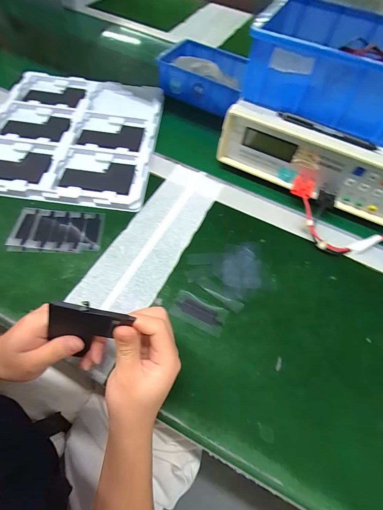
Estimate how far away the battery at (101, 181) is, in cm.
42.6
